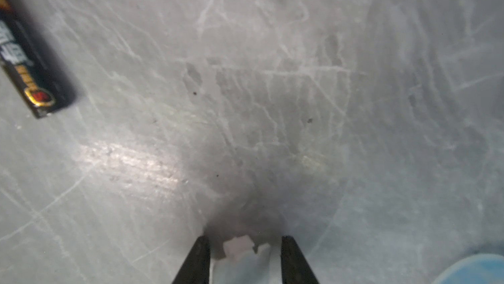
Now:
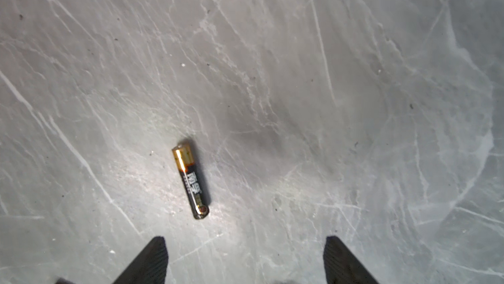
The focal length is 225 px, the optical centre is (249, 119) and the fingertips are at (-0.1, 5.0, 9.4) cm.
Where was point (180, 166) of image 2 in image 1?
out of view
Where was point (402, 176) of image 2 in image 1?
out of view
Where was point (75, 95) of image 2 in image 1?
out of view
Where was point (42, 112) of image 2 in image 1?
out of view
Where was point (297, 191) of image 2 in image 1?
[227, 52]
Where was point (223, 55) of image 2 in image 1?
out of view
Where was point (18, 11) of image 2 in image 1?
out of view
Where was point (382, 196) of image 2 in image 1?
[386, 40]
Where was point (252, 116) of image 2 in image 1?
out of view
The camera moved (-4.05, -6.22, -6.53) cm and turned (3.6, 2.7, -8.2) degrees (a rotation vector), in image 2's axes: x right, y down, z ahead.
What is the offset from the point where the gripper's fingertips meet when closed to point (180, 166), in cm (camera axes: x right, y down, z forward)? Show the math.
Match in image 1: out of view, so can't triangulate
Estimated depth ≈ 12.8 cm
Right of the camera ≈ -3.9 cm
Down from the camera ≈ 2.5 cm
Offset = (right, down, depth) - fingertips = (-3.9, 2.5, 12.8) - (-0.1, 5.0, 9.4) = (-3.8, -2.5, 3.4) cm
Between the fingers? no
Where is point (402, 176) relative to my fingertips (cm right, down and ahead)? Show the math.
Match in image 1: out of view, so can't triangulate
Estimated depth ≈ 14.8 cm
Right of the camera ≈ 10.2 cm
Down from the camera ≈ 3.5 cm
Offset = (right, down, depth) - fingertips = (10.2, 3.5, 14.8) - (-0.1, 5.0, 9.4) = (10.3, -1.5, 5.4) cm
Between the fingers? no
